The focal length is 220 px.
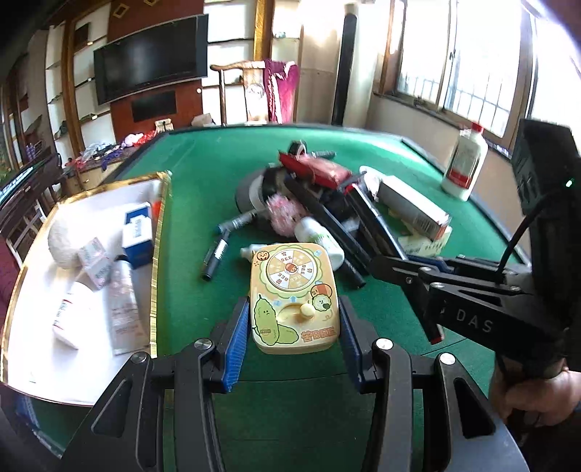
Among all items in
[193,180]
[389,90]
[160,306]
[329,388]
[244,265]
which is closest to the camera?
[329,388]

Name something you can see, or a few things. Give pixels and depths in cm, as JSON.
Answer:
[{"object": "cream toy box", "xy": [294, 291], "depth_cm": 11.2}, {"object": "gold-rimmed white tray", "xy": [156, 254], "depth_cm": 18.0}]

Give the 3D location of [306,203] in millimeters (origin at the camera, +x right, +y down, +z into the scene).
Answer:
(17, -49, 250)

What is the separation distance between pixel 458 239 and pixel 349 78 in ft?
5.742

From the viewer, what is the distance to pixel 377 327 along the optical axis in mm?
184

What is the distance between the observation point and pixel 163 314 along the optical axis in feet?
0.573

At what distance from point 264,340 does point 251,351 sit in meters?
0.080

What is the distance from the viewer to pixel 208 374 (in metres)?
0.063

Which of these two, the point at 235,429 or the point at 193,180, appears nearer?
the point at 235,429

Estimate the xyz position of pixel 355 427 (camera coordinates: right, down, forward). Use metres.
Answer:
(0.048, 0.136, 0.120)

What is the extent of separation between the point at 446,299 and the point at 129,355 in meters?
0.228

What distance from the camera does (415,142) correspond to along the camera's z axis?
4.329ft

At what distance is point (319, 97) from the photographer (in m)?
1.777

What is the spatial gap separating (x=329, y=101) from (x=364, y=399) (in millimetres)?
2231

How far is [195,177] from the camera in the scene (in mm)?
359

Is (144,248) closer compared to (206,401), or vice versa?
(206,401)

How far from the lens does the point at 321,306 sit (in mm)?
108

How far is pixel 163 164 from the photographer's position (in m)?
0.406
